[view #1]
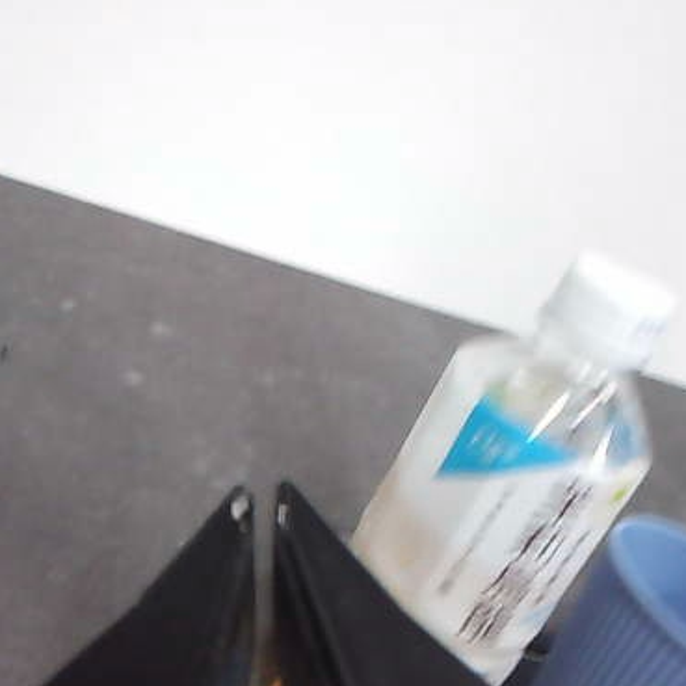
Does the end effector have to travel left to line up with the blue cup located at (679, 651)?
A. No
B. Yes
A
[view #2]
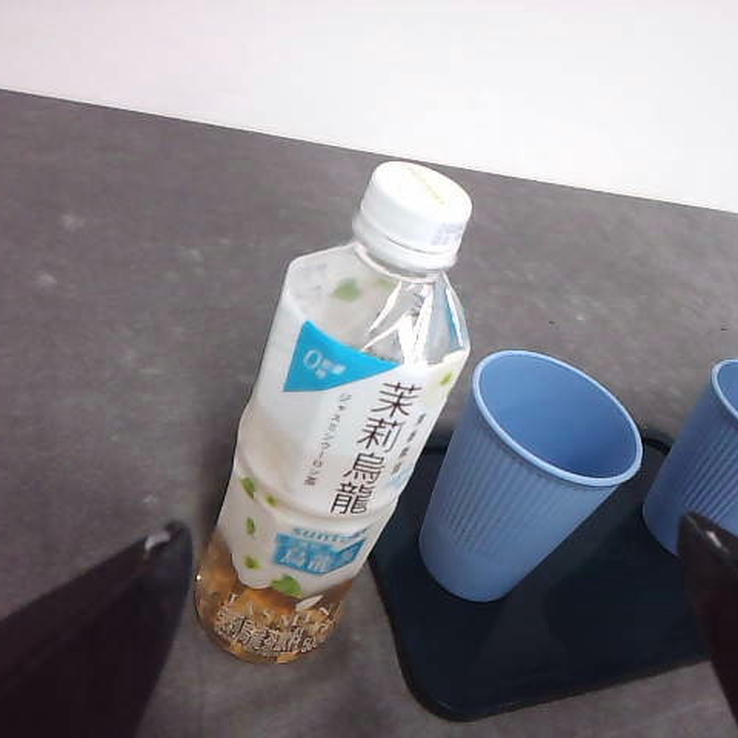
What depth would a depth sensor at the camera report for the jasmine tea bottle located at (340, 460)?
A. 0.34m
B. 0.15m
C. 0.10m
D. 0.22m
D
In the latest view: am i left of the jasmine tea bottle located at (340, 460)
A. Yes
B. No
B
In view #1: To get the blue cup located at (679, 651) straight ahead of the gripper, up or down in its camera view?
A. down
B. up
A
